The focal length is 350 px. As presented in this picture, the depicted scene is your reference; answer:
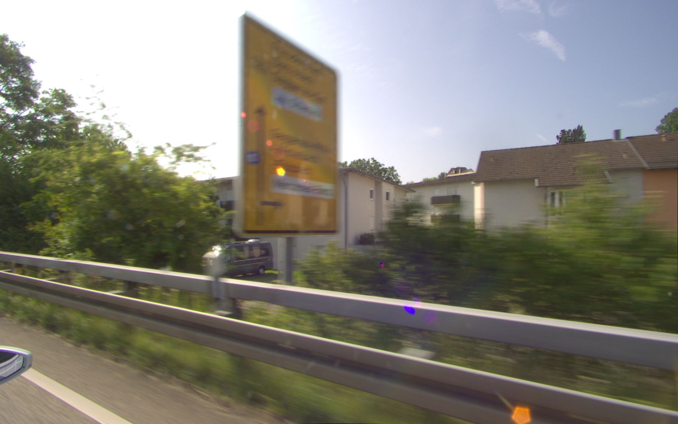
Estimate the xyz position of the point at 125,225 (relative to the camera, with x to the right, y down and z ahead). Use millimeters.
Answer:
(-4513, 154, 7300)

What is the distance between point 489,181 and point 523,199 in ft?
8.70

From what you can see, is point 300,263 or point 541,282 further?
point 300,263

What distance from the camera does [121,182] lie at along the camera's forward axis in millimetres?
7298

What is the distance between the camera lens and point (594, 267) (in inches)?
151

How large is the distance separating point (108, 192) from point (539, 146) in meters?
30.5

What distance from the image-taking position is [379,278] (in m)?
5.30

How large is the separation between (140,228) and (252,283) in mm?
15405

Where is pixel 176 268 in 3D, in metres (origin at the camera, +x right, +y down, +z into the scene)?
(-3.94, 1.16, 8.40)

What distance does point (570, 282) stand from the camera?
3.84 metres

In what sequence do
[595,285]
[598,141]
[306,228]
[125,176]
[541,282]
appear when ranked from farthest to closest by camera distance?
[598,141] → [125,176] → [306,228] → [595,285] → [541,282]

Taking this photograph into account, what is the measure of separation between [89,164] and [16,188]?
6610 millimetres

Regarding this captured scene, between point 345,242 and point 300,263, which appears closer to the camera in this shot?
point 345,242

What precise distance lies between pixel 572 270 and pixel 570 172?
79.5ft

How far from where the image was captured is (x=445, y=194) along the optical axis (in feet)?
174

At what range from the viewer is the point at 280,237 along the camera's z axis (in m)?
5.27

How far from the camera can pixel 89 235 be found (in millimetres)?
8170

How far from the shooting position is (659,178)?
21.8 meters

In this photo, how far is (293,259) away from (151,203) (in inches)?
965

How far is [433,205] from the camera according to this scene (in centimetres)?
5444

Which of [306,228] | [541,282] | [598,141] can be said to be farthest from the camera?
[598,141]

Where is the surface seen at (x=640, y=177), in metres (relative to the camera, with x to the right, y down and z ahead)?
(19.33, -2.51, 22.27)

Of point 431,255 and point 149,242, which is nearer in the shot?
point 431,255
